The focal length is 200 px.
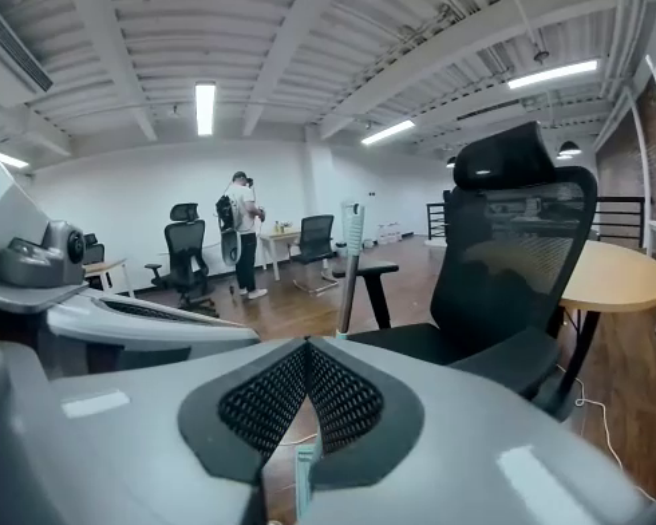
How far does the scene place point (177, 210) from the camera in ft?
5.092

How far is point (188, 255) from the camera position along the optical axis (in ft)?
5.706

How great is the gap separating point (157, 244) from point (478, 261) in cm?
399.2

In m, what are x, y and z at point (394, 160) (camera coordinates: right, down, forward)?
(1.904, -2.823, 5.129)

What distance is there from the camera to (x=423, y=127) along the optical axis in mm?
3968

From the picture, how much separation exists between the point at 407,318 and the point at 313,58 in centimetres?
307.2

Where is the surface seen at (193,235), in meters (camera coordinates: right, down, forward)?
(-1.364, -0.255, 1.788)

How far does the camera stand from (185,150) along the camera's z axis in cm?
267.0

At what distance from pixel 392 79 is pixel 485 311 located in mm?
2972

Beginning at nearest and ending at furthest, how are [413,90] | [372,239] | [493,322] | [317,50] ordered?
[493,322], [317,50], [413,90], [372,239]

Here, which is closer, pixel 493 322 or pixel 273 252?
pixel 493 322

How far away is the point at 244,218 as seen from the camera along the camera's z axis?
2.240 meters

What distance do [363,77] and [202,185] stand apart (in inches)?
124.06

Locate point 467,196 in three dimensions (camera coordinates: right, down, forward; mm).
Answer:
(477, -211, 594)

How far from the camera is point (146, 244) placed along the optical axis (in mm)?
2638

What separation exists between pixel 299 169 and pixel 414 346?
4014 millimetres

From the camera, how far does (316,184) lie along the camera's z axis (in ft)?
12.983

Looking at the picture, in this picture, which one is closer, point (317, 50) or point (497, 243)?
point (497, 243)

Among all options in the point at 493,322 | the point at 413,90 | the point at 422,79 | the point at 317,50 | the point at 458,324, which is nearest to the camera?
the point at 493,322

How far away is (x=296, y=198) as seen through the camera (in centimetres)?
397.1

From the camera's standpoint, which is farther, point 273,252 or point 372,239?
point 372,239

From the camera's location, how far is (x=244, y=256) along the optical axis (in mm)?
2414

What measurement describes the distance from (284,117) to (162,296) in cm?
384.6
